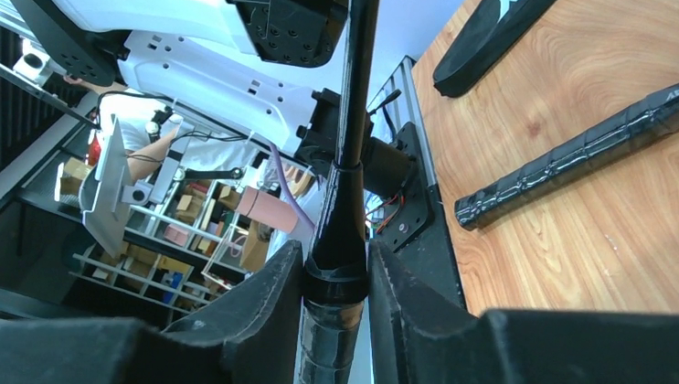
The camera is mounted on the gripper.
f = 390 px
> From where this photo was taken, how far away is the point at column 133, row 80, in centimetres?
About 40 centimetres from the camera.
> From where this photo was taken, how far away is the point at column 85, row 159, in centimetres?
About 431 centimetres from the camera.
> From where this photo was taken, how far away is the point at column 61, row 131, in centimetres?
About 425 centimetres from the camera.
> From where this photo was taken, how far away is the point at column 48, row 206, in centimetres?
About 414 centimetres from the camera.
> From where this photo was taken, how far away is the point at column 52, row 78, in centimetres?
About 76 centimetres from the camera.
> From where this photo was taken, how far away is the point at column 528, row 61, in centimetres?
About 39 centimetres from the camera.
